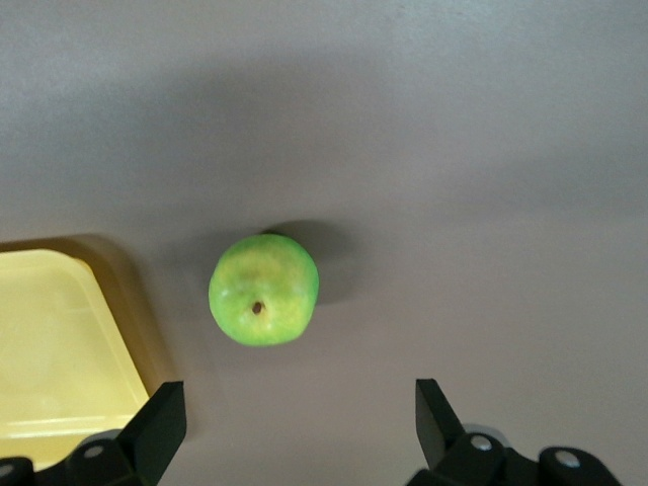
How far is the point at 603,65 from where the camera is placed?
9.90 inches

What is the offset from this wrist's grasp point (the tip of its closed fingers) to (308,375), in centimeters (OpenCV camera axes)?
(-0.7, 6.9, 22.3)

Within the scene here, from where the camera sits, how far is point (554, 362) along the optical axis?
14.43 inches

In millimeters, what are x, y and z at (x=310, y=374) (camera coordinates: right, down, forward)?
(-16, 128, 386)

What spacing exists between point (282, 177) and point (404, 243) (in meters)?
0.110

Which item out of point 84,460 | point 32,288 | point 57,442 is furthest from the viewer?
point 57,442

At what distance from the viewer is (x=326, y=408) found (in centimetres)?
40.7

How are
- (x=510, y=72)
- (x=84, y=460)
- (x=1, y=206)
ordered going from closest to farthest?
(x=84, y=460) → (x=510, y=72) → (x=1, y=206)

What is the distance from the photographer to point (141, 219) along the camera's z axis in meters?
0.317

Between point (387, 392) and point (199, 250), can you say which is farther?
point (387, 392)

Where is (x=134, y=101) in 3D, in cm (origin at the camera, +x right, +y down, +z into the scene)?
(-13.6, -10.1, 27.5)

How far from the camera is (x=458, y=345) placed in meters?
0.362

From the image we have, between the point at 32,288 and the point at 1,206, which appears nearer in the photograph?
the point at 1,206

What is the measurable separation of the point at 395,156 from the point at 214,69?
0.139m

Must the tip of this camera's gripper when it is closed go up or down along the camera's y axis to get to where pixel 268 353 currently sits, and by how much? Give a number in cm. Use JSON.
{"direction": "down", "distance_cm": 4.5}

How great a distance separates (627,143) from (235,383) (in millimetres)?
391

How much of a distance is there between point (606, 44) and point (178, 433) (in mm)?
321

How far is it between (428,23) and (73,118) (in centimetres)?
25.6

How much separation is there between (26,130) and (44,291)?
143 millimetres

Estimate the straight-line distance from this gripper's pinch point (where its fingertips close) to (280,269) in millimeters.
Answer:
111

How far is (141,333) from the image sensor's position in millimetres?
372

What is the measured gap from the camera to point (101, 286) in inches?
13.71

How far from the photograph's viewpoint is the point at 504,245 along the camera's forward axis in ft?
1.028

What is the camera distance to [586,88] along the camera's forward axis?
0.258m

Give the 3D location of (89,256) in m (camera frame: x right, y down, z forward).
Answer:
(-0.204, 0.010, 0.335)

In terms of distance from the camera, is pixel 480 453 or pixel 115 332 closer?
pixel 480 453

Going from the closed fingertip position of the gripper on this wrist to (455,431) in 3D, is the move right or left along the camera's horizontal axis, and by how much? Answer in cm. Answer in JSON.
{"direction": "right", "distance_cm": 4.8}
